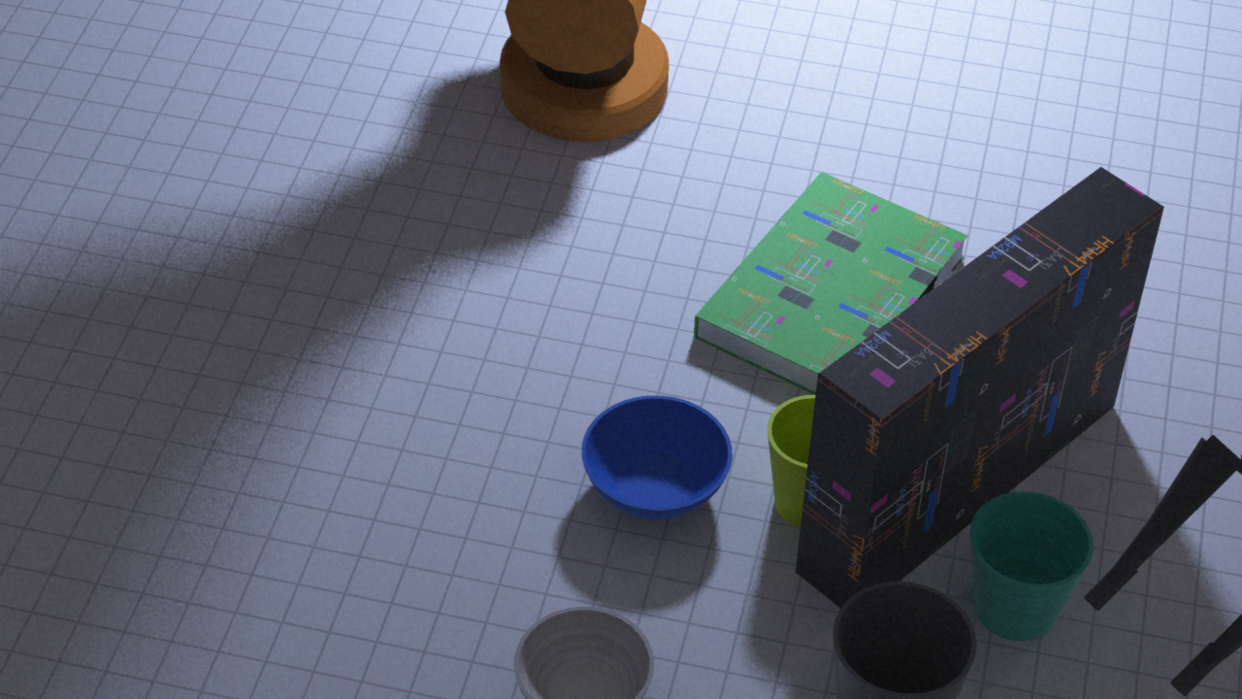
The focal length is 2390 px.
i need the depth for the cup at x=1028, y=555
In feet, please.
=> 5.4 feet
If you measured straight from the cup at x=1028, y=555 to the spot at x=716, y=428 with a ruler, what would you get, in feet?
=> 0.8 feet
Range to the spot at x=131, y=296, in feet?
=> 6.0 feet
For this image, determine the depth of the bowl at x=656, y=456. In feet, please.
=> 5.7 feet
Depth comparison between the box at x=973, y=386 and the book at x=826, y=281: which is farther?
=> the book
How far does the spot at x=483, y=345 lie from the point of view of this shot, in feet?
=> 5.9 feet
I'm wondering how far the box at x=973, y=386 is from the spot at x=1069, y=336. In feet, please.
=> 0.4 feet
